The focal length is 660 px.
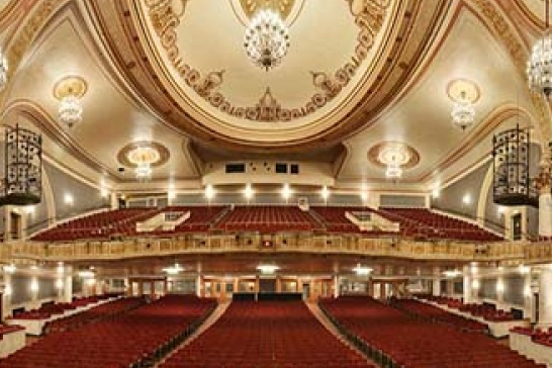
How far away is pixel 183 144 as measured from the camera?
82.1ft

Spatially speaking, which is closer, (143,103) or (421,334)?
(421,334)

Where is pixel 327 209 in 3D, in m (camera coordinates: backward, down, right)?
(-27.97, 1.08, 2.15)

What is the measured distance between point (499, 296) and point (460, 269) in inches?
95.9

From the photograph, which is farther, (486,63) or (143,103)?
(143,103)

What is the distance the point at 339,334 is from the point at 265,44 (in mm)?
7444

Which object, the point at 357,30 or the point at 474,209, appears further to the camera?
the point at 474,209

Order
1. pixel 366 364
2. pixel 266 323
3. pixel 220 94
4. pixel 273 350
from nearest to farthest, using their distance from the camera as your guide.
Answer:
pixel 366 364 → pixel 273 350 → pixel 266 323 → pixel 220 94

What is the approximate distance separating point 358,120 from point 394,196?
21.9ft

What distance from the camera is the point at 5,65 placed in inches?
446

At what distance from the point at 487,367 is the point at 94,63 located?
13455 mm

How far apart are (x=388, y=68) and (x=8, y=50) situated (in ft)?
34.9

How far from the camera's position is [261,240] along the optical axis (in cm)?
1942

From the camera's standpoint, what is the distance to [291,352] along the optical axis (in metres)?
11.3

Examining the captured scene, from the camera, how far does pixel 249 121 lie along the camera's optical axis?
82.2ft

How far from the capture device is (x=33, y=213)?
2212cm

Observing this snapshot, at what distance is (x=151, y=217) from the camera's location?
25.6 metres

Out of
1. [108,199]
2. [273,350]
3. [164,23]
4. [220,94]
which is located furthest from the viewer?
[108,199]

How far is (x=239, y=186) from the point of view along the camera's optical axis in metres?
28.2

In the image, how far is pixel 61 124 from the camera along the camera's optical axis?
21097 mm

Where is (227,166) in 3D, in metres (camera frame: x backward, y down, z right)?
(-28.18, -0.75, -2.04)

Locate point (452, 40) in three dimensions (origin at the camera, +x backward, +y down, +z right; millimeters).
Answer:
(-17376, -3720, 4587)

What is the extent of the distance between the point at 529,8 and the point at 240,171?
15.7 meters
